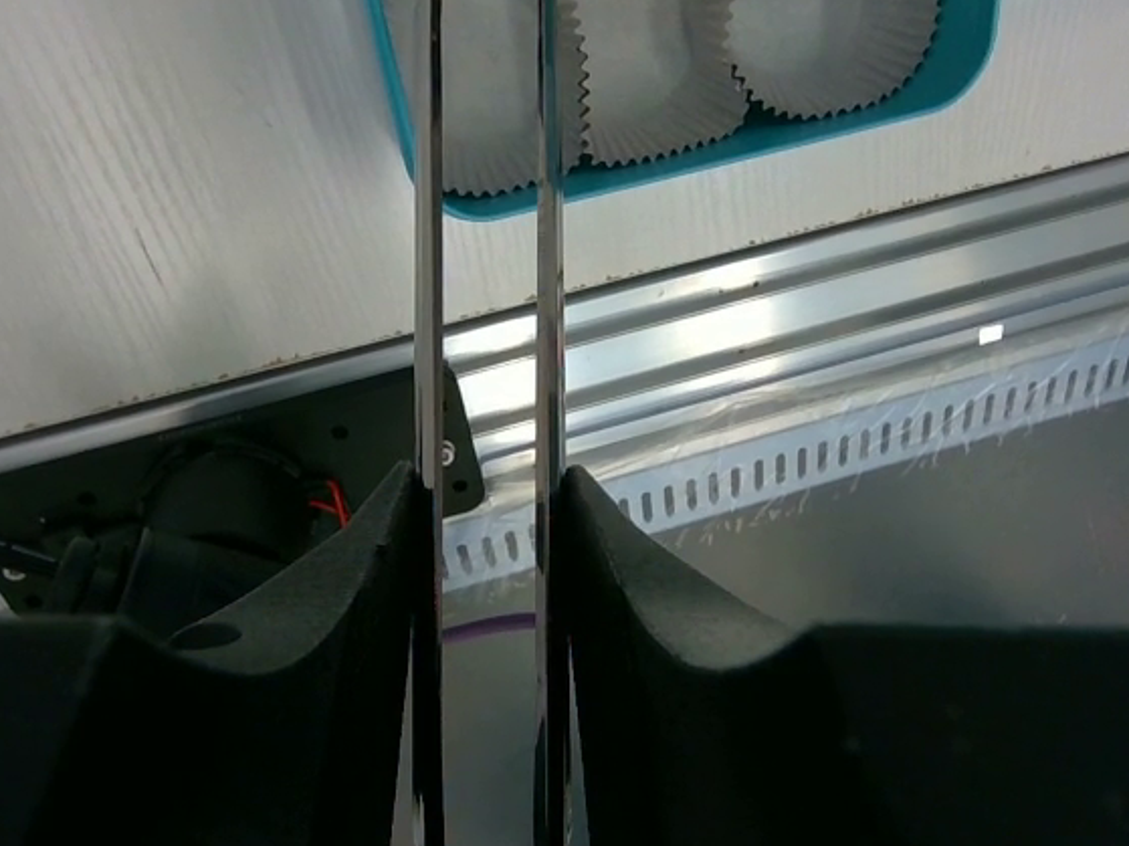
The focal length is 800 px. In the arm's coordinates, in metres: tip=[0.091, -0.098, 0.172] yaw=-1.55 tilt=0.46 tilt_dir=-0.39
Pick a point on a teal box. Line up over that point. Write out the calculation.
Teal box: pixel (970, 19)
Where the gripper would land: (407, 243)
Error right in the image ≈ 0.175 m
Error up in the image ≈ 0.078 m
Image right, in the arm's axes = (cos(yaw), sin(yaw)) = (cos(-1.55), sin(-1.55)) = (0.021, -1.000)
Image up, in the arm's axes = (-sin(yaw), cos(yaw)) = (1.000, 0.021)
Move = error right × image right + error up × image up = 0.175 × (0.021, -1.000) + 0.078 × (1.000, 0.021) = (0.082, -0.173) m
Goal = tip + move = (0.091, -0.098) + (0.082, -0.173) = (0.173, -0.271) m
Distance to move = √(0.082² + (-0.173)²) = 0.191 m
Lined up before moving (within 0.02 m)? 0.191 ≥ 0.02, so no
